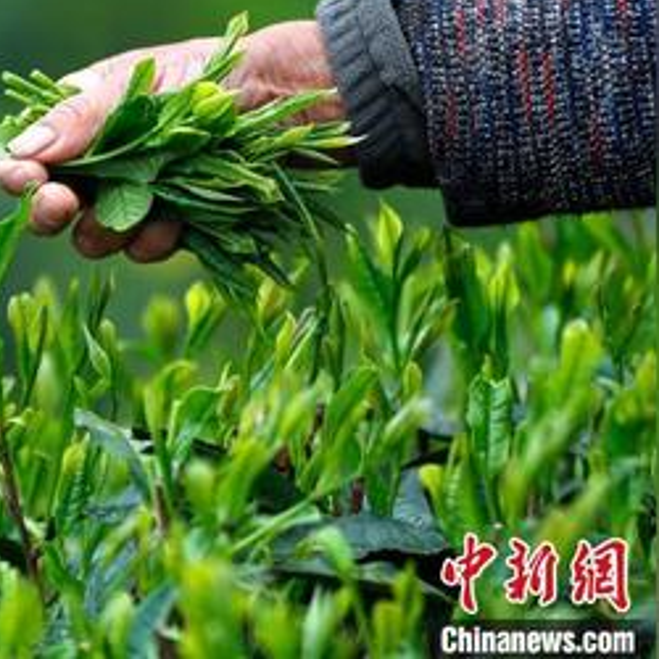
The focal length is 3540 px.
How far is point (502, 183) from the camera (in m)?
1.553
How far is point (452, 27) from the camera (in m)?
1.555
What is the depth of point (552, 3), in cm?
154.6
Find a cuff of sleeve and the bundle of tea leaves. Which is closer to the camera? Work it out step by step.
Cuff of sleeve: pixel (378, 80), depth ~ 155.1 cm
Bundle of tea leaves: pixel (201, 164), depth ~ 138.0 cm
Depths: 138.0 < 155.1
Closer to the camera: bundle of tea leaves
